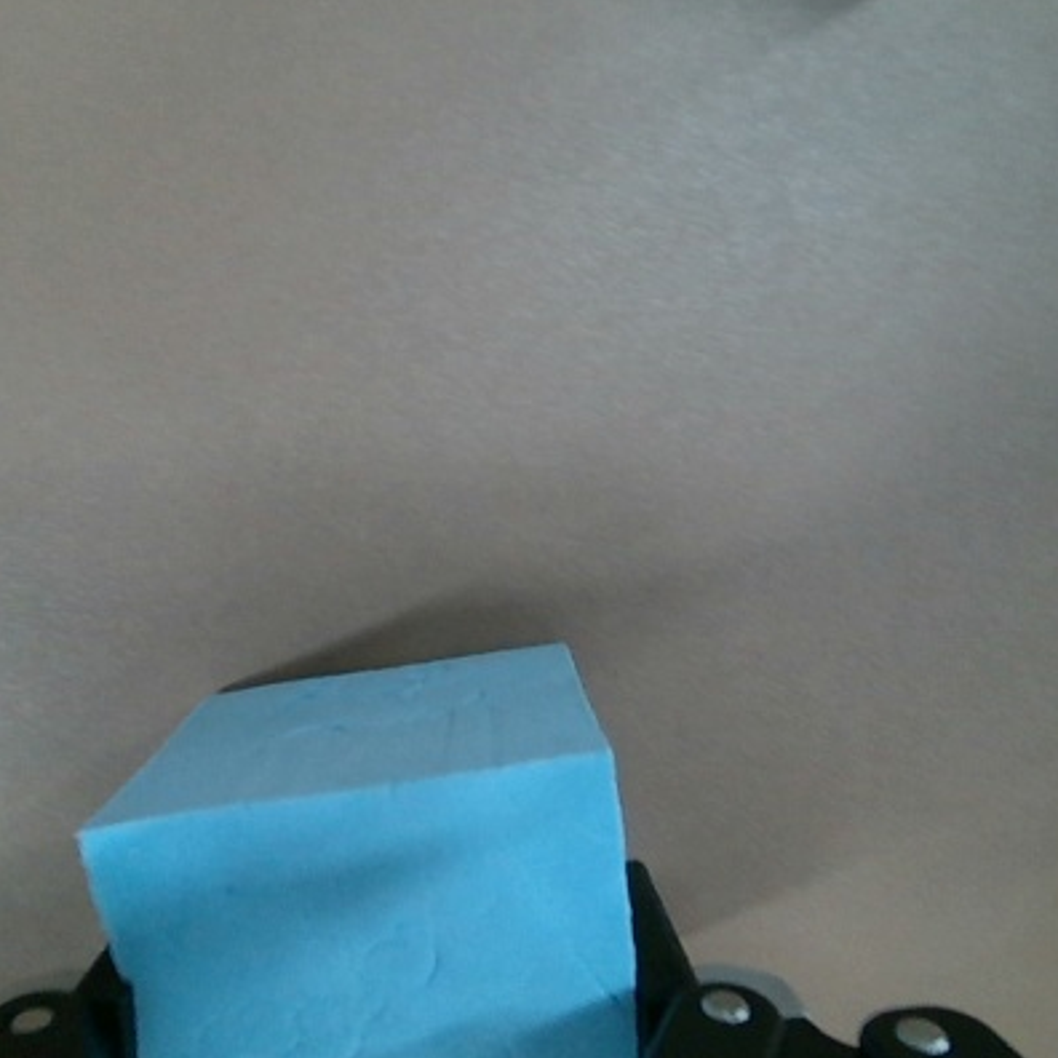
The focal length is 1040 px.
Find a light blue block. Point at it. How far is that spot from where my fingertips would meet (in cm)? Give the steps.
Where the fingertips would meet: pixel (405, 904), depth ≈ 16.4 cm
Light blue block: pixel (356, 885), depth ≈ 11.6 cm
Ahead = object depth - fingertip depth = 11.6 - 16.4 = -4.8 cm
Right of the fingertips ≈ -0.2 cm
Down from the fingertips ≈ -2.0 cm
Distance = √(ahead² + right² + down²) = √((-4.8)² + (-0.2)² + (-2.0)²) = 5.2 cm
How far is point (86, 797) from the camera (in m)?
0.178
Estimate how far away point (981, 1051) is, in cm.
10.2
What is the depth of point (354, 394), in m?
0.171
